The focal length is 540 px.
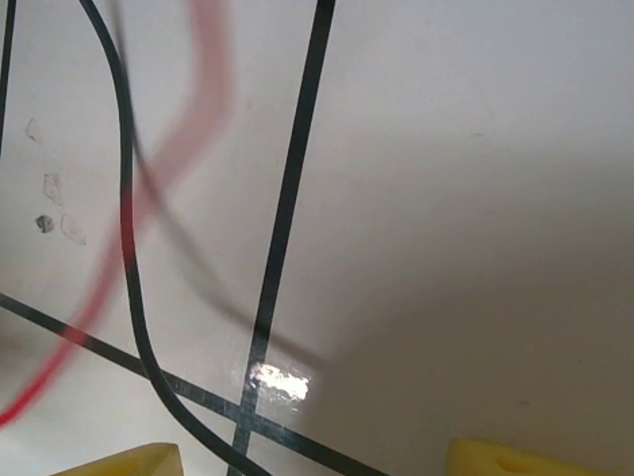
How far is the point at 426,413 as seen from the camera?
9.4 centimetres

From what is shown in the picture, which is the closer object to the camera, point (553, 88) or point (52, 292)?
point (553, 88)

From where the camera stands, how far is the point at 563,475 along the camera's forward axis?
0.241ft

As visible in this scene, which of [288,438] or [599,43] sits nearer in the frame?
[599,43]

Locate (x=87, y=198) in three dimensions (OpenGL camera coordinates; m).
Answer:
(-0.059, 0.010, -0.135)

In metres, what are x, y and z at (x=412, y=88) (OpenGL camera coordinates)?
(0.017, 0.026, -0.095)

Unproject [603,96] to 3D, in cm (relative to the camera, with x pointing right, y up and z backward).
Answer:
(4.2, 2.1, -8.1)

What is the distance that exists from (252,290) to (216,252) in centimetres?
1.2

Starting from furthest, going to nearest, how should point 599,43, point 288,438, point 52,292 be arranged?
point 52,292 > point 288,438 > point 599,43

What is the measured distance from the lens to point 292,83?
0.349ft

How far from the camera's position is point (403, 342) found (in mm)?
96

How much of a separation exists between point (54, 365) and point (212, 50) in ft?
0.307

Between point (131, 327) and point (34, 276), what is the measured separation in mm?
40

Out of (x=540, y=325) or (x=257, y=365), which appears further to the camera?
(x=257, y=365)

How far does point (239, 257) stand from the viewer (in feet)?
0.369

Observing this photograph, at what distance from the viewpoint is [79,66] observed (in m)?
0.136

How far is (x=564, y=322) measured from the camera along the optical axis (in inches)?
3.28

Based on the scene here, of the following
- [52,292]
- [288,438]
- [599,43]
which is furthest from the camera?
[52,292]

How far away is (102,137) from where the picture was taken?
0.433 feet

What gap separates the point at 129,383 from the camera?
0.129 m

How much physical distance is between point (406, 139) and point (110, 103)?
0.076 m

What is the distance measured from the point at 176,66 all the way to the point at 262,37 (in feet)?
0.076
